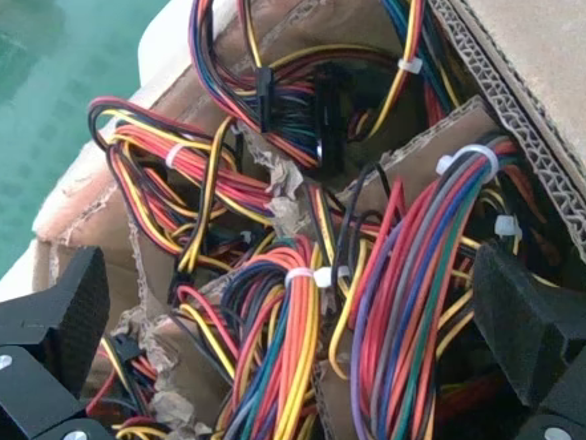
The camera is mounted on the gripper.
[request] What distance separates point [219, 79] from the camera?
[reply] 24.4 cm
[request] I want to know how far point [145, 274] is from the camera.
[reply] 25.5 cm
[request] what is distance between point [219, 79] and point [205, 35]
[reply] 2.0 cm
[request] Which one is closer to the lens, point [205, 35] or point [501, 122], in this image?
[reply] Point [501, 122]
